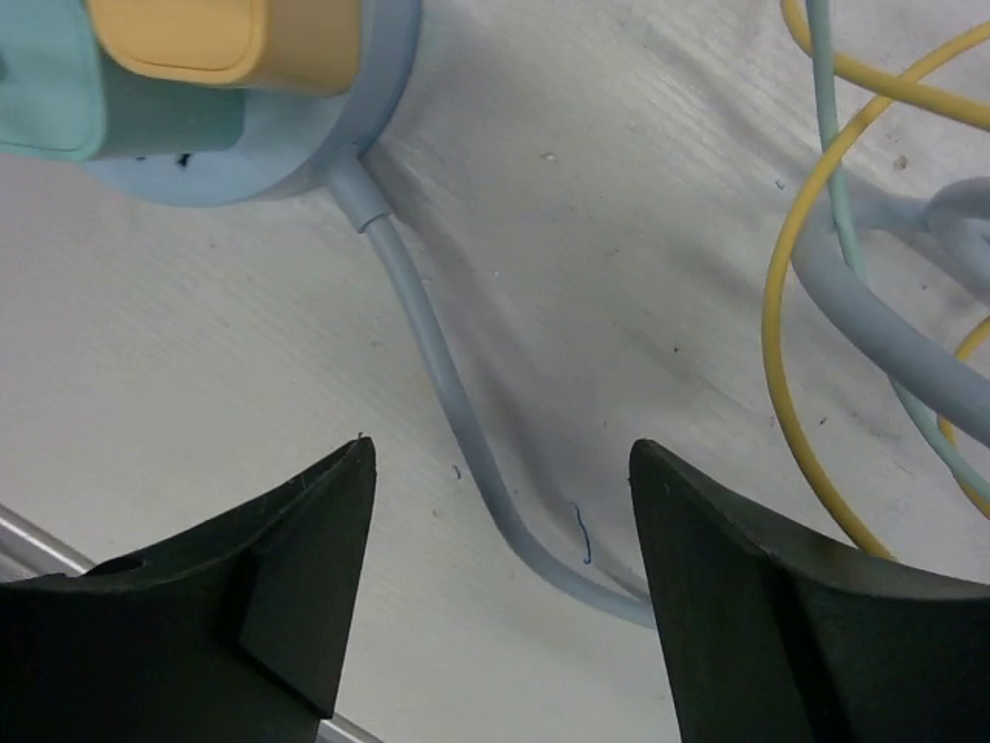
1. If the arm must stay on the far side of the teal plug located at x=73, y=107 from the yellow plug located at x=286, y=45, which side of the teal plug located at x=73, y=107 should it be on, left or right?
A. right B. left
B
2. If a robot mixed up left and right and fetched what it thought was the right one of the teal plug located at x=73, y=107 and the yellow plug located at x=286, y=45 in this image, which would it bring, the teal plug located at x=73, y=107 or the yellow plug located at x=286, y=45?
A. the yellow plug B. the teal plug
B
